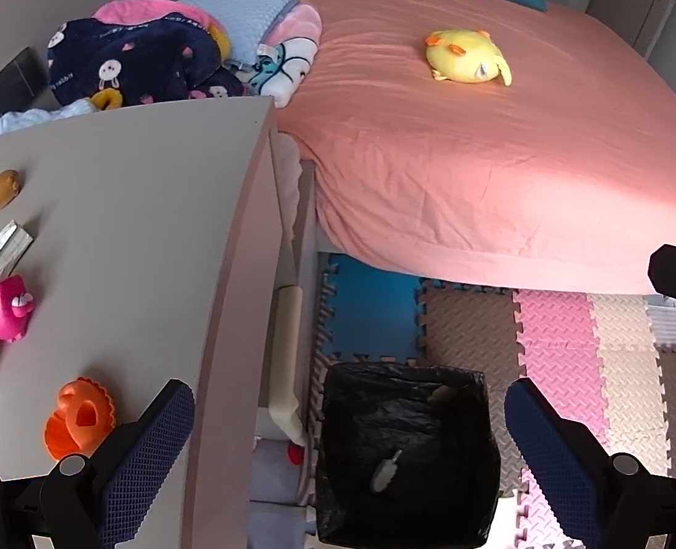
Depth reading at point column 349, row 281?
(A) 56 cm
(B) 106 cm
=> (B) 106 cm
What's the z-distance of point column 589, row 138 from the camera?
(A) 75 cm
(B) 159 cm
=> (A) 75 cm
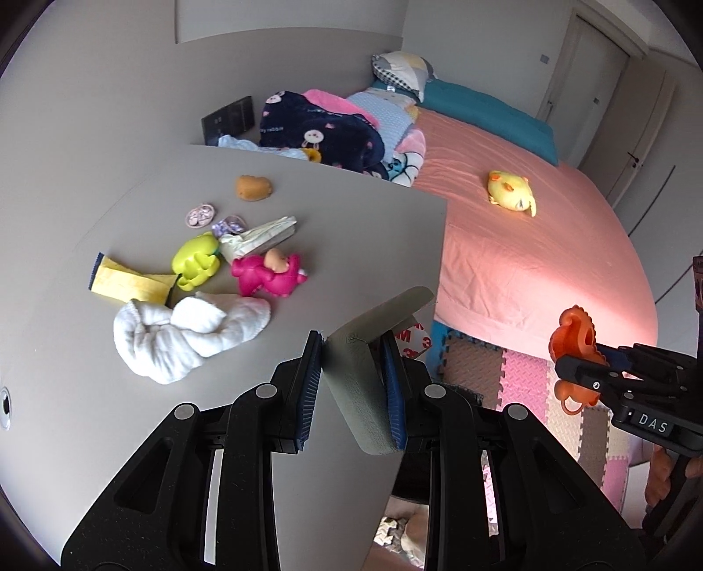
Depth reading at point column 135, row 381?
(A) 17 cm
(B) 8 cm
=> (A) 17 cm
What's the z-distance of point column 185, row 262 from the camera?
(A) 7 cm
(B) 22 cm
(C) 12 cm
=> (B) 22 cm
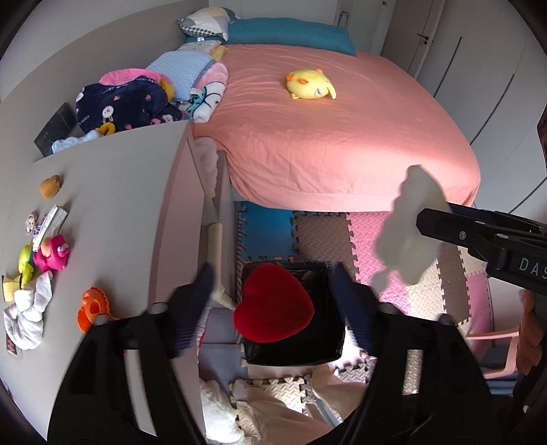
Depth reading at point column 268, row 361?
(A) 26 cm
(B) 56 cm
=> (B) 56 cm
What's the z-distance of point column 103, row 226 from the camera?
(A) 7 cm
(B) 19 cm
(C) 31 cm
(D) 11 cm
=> (B) 19 cm
